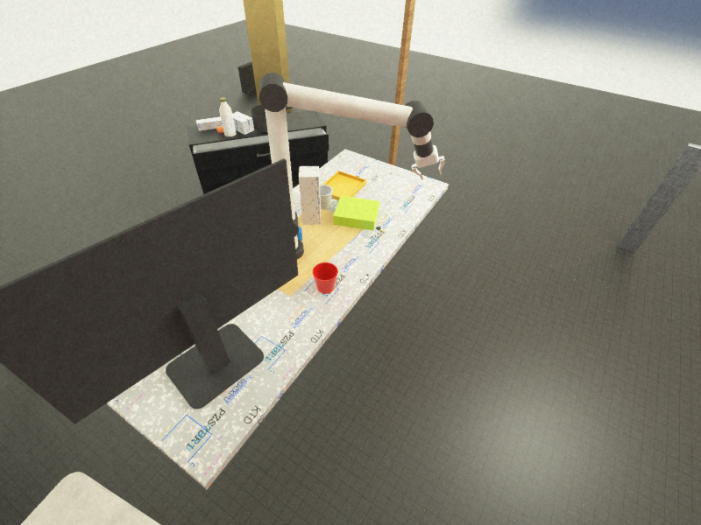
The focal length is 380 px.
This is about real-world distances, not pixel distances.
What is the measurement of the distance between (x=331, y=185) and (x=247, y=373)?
91.0cm

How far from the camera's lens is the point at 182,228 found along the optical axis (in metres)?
0.737

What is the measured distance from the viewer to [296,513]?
4.609 feet

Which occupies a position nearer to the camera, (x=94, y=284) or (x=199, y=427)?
(x=94, y=284)

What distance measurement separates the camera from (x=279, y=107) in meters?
0.951

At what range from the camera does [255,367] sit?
1.035 metres

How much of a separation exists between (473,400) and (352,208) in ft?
3.371

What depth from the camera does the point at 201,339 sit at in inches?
35.46

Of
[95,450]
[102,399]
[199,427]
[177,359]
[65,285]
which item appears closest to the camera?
[65,285]

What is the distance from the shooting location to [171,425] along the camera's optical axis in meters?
0.922

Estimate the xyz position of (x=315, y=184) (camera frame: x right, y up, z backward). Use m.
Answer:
(-0.124, 0.274, -1.338)

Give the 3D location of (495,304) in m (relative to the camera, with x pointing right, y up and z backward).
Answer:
(0.805, -0.236, -2.121)

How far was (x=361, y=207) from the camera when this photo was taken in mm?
1477

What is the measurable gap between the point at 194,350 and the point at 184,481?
755 millimetres

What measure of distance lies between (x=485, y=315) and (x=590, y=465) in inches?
30.94

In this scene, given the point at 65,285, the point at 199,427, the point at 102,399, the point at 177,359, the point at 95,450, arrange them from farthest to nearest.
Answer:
the point at 95,450 → the point at 177,359 → the point at 199,427 → the point at 102,399 → the point at 65,285

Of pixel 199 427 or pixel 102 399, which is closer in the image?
pixel 102 399

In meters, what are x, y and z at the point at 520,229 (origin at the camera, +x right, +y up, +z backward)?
(1.154, 0.223, -2.589)

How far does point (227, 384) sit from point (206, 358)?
96mm

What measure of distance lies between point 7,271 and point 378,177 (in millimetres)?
2212

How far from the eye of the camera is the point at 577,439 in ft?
5.299

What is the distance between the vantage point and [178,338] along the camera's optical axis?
0.881 meters

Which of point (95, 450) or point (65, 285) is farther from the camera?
point (95, 450)
